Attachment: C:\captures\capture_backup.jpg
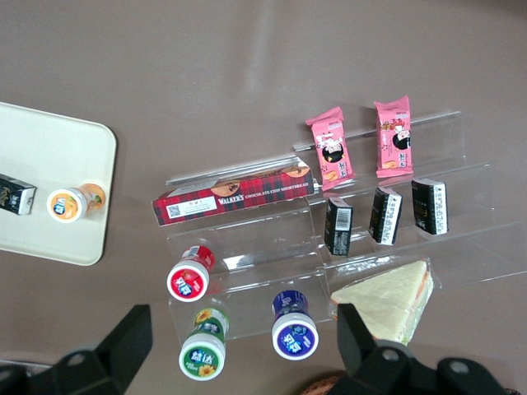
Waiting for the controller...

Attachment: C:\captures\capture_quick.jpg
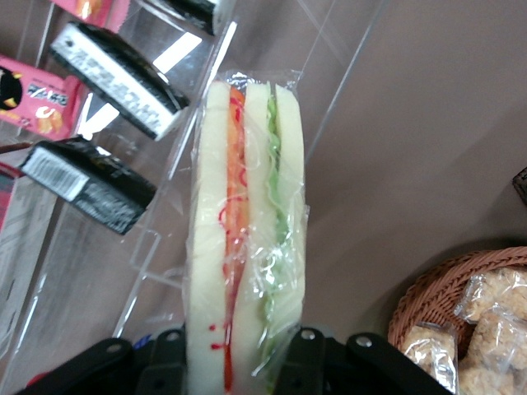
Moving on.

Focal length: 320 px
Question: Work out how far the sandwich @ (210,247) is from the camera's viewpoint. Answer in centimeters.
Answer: 12 centimetres from the camera.

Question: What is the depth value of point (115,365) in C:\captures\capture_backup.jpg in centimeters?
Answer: 11 centimetres or so.

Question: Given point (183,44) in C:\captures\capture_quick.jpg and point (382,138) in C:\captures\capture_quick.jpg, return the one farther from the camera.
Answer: That's point (382,138) in C:\captures\capture_quick.jpg.

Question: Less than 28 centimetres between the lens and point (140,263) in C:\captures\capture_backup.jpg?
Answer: No.

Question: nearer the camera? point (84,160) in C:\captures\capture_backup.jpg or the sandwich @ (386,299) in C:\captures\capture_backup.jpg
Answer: The sandwich @ (386,299) in C:\captures\capture_backup.jpg, it seems.

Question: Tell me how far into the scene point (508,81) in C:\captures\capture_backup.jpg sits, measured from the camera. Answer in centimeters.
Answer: That's 55 centimetres.

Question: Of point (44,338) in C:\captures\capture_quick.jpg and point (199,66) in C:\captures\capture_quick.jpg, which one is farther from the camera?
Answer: Looks like point (44,338) in C:\captures\capture_quick.jpg.

